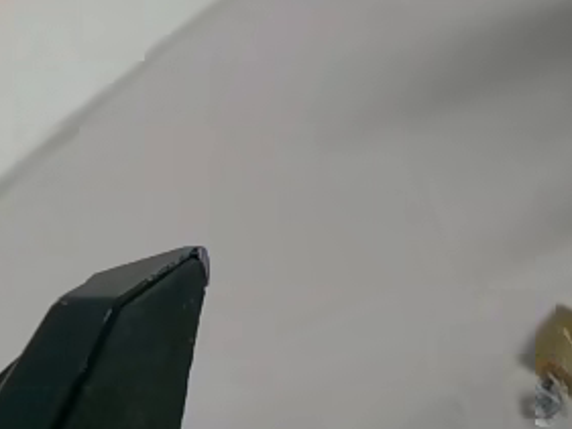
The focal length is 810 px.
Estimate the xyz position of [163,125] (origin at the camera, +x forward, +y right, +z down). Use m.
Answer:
(0.286, -0.041, -0.031)

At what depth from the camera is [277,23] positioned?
330 millimetres

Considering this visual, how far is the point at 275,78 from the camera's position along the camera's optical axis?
30.7 centimetres

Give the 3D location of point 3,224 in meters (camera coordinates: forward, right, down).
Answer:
(0.253, -0.083, 0.003)

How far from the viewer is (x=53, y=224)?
254mm

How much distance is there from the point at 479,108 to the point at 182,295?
0.233 metres

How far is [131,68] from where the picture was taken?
0.304 metres

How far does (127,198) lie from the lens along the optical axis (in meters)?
0.263

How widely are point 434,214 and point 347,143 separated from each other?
0.042 m

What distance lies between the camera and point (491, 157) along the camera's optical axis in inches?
11.41

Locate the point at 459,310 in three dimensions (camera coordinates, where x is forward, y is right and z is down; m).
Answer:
(0.242, 0.053, 0.030)

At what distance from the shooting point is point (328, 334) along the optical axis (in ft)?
0.768

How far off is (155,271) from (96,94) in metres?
0.212

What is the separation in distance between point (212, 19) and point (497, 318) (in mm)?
167

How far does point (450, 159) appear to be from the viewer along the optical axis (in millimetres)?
287

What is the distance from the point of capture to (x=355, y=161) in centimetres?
28.1
